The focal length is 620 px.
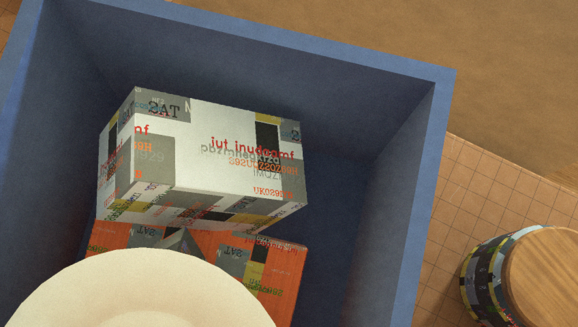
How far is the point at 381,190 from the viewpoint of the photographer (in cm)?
47.8

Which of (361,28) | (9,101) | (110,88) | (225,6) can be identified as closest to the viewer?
(9,101)

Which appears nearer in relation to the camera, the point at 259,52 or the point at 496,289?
the point at 259,52

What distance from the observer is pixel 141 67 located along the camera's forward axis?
462mm

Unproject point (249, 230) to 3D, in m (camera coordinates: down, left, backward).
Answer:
(0.053, 0.031, -0.492)

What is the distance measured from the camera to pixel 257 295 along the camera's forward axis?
0.48 meters

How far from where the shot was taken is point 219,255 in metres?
0.48

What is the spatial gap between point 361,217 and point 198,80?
0.20 meters

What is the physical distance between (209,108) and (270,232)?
0.17m

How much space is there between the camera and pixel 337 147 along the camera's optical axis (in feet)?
1.79

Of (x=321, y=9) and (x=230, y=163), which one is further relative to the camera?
(x=321, y=9)

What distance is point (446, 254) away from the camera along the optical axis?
22.18 inches

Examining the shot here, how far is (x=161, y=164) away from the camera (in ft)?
1.28

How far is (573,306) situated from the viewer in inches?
17.76

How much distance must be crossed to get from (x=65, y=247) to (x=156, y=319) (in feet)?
0.52

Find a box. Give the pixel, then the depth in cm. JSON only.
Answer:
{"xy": [198, 165], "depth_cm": 40.5}

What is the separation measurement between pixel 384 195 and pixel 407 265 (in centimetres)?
11.9

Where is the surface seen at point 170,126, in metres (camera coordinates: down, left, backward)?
(-0.024, 0.078, -0.405)
